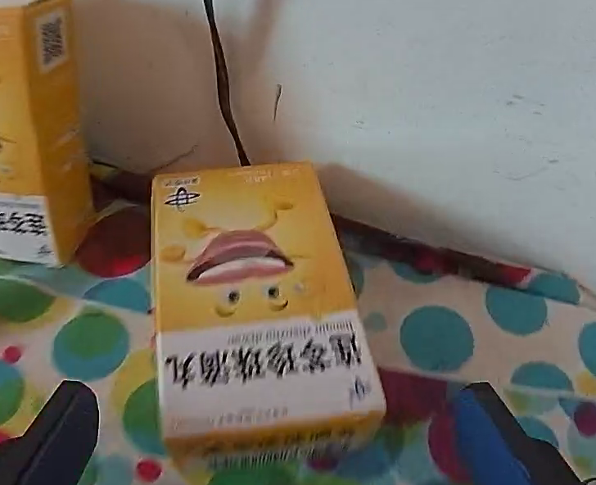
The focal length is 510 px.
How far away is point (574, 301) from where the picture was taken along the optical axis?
0.552 ft

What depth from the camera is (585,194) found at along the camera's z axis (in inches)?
5.57

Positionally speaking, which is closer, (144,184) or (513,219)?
(513,219)

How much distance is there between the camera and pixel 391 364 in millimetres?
146

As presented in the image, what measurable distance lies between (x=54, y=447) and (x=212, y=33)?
0.366 ft

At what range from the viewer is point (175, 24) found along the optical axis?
5.31 inches

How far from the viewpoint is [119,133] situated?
16.9 centimetres

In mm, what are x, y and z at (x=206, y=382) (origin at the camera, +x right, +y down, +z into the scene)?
(-20, 31, 107)

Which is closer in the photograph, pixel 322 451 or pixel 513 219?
pixel 322 451

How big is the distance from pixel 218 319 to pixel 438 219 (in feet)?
0.279

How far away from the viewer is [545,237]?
0.516 feet

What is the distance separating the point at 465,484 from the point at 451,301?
0.062 metres

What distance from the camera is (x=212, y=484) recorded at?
0.388 ft

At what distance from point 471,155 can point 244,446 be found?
104mm

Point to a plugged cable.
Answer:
[209, 24]

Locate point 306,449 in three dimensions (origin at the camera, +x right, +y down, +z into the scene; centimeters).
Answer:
(0.2, 5.0, 11.6)

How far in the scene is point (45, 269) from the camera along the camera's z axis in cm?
15.4

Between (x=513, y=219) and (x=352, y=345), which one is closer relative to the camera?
(x=352, y=345)
